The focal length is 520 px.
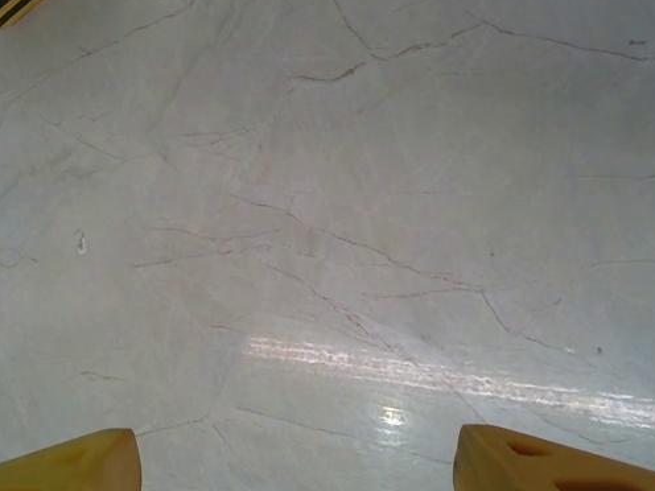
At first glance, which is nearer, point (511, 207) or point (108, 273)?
point (511, 207)

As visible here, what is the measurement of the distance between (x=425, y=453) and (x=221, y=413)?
95 mm

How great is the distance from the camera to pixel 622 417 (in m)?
0.172

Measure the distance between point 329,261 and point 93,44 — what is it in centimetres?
14.6

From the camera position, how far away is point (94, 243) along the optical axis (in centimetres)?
24.9

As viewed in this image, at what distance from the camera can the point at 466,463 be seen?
89 mm

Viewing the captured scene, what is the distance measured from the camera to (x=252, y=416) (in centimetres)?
23.1

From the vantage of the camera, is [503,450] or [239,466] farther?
[239,466]

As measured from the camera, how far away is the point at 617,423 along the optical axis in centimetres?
17.3

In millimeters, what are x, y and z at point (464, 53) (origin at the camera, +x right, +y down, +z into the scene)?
(43, -61, 171)

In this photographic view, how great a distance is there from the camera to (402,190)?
0.611ft

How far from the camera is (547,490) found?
0.223 feet

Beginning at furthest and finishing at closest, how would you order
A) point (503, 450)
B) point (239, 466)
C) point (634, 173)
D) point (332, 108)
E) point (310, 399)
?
point (239, 466) > point (310, 399) > point (332, 108) > point (634, 173) > point (503, 450)

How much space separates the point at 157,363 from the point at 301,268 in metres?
0.096

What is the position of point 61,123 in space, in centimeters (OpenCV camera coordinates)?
(-12.9, -5.9, 24.3)

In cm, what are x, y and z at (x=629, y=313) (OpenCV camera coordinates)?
(9.3, 2.1, 16.6)

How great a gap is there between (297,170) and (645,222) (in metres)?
0.115

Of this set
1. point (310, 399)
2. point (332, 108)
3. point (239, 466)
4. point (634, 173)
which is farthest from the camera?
point (239, 466)

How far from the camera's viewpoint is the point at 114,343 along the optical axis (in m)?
0.257

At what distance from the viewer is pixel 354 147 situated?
0.624 ft

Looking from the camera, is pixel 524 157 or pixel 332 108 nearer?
pixel 524 157

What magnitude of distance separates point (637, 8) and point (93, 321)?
0.257 metres

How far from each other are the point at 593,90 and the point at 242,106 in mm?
121
